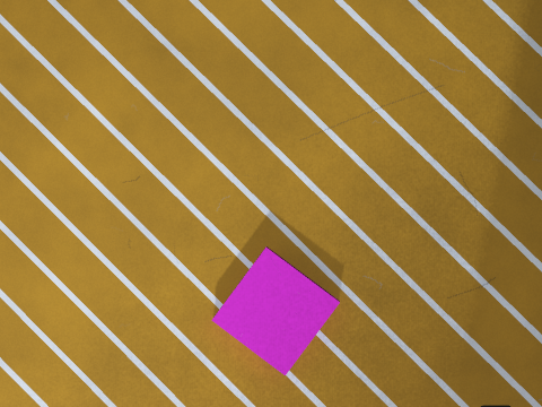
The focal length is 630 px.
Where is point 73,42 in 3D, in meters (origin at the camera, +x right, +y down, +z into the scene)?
(-0.101, -0.082, 0.317)

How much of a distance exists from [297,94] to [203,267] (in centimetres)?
9.9

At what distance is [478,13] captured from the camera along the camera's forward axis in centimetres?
31.2

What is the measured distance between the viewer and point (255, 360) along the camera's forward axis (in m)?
0.315

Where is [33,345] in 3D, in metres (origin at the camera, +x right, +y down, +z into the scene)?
(-0.122, 0.073, 0.318)

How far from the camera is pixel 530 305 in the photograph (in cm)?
31.2

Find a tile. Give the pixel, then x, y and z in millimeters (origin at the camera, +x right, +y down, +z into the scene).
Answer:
[276, 311], at (2, 53, 308)

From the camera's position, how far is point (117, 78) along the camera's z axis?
12.46 inches

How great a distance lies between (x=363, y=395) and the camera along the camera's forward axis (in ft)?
1.031

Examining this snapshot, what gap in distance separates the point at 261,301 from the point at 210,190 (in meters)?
0.061

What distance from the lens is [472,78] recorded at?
1.026 feet

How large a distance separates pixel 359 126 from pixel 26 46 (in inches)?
6.87

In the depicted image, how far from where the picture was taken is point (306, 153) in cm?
31.5

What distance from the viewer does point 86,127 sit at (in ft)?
1.040

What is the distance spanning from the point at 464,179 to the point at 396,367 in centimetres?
10.0
